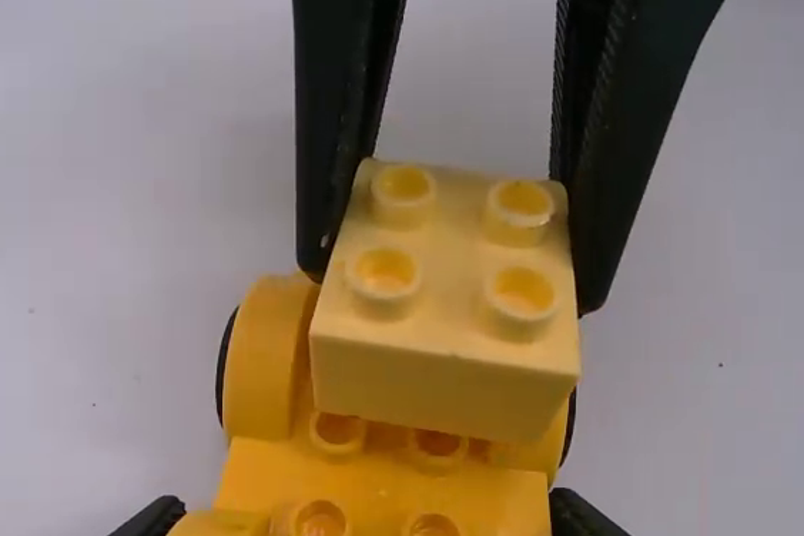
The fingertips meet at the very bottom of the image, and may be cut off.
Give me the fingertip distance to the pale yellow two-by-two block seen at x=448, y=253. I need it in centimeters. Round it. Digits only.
5

